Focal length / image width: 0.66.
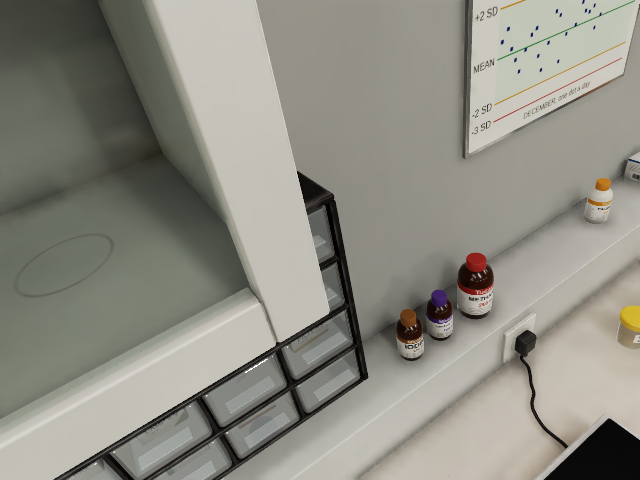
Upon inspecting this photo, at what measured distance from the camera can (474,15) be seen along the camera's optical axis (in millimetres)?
608

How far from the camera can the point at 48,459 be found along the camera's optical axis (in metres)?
0.187

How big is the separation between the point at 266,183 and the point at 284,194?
11 millimetres

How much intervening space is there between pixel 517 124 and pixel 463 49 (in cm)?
20.8

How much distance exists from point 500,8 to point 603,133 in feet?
1.670

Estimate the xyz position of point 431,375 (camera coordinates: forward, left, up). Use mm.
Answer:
(739, -191, -233)

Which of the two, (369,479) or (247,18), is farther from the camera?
(369,479)

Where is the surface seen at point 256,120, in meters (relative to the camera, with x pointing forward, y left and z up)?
(0.169, 0.025, 0.047)

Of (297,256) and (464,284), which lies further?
(464,284)

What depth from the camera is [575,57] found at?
0.773m

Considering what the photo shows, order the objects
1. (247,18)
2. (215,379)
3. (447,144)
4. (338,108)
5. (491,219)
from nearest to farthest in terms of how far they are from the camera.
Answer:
(247,18) → (215,379) → (338,108) → (447,144) → (491,219)

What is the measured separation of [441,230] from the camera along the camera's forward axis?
802 mm

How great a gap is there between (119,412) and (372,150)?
0.509m

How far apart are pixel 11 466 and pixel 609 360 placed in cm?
96.9

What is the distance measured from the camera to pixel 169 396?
20.8 centimetres

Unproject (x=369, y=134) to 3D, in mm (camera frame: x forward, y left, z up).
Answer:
(613, -70, 150)

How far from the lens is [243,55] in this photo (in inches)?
6.14

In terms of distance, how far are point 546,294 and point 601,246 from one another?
0.630 ft

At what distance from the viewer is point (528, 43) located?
2.270 ft

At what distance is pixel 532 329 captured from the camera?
33.57 inches

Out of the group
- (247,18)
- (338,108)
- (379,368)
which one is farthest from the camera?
(379,368)

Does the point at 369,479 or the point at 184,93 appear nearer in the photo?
the point at 184,93

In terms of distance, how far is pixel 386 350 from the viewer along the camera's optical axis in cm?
79.6
